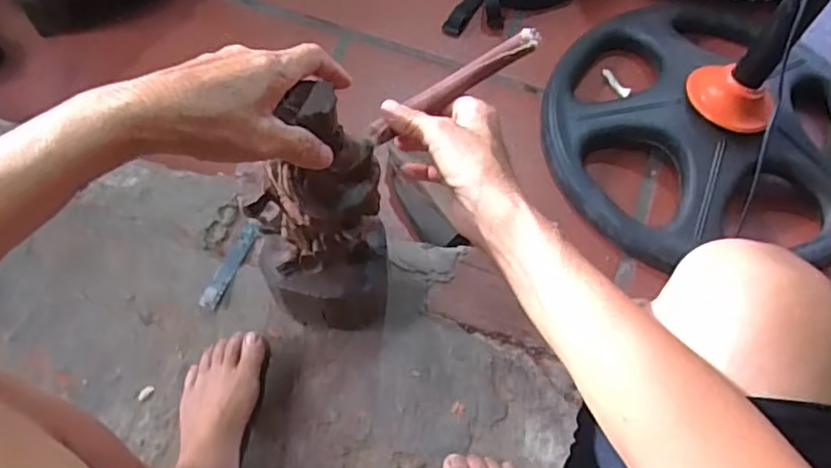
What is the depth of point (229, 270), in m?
0.719
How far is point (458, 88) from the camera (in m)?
0.429
